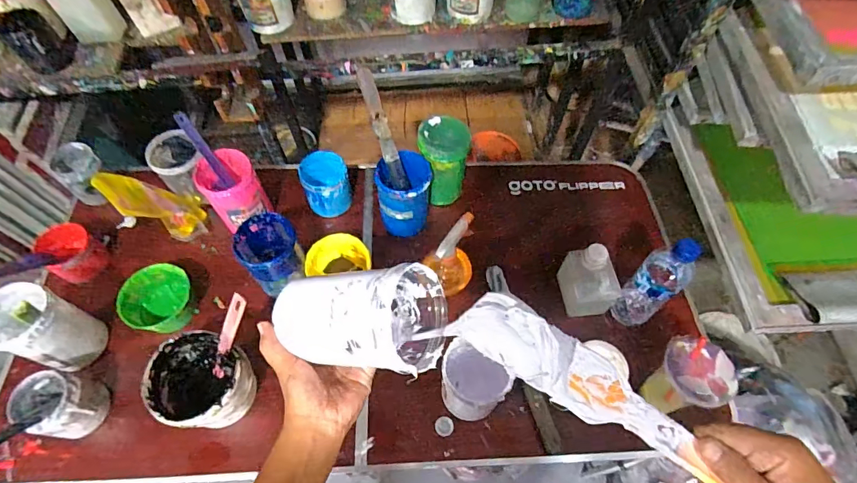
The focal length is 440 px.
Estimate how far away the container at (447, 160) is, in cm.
85.8
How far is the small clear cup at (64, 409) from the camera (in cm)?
66.4
